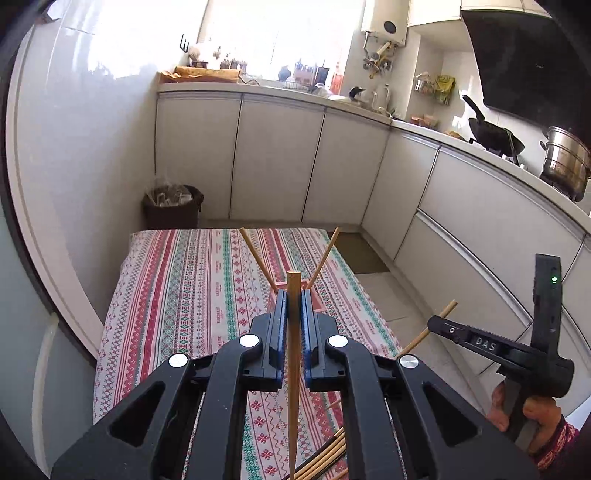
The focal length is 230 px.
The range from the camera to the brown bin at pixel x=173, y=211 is 79 centimeters.
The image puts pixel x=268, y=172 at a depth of 108 centimeters.
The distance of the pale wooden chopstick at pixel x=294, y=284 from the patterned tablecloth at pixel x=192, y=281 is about 42 centimeters.
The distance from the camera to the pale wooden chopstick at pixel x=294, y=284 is 12 centimeters.
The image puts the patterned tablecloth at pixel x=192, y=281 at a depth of 47 centimeters.
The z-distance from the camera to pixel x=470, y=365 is 59 centimeters.
